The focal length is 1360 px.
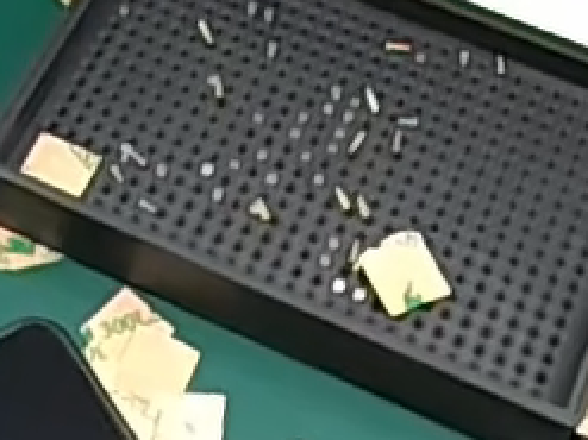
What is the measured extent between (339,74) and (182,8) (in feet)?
0.134

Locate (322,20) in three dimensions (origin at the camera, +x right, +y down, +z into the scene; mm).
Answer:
(7, -48, 327)

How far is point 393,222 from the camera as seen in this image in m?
0.303

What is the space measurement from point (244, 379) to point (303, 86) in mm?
70

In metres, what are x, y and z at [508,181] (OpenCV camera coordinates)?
(0.048, -0.009, 0.312)

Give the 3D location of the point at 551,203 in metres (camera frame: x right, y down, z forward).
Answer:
(0.057, -0.004, 0.310)

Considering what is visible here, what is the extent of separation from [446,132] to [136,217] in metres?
0.074

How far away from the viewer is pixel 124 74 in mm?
314

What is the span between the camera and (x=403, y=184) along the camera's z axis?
0.308 m

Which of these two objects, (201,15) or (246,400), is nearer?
(246,400)

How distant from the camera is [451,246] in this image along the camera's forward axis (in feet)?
0.990

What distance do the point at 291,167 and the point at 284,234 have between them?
0.017 m

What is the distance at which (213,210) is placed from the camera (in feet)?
0.981

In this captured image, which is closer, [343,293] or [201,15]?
[343,293]

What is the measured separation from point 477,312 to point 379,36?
72 mm

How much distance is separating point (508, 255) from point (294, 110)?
5.8 cm

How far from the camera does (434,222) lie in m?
0.304

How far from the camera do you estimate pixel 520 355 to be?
0.956 ft

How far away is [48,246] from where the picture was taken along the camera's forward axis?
30.7 centimetres

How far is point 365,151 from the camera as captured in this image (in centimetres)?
31.1
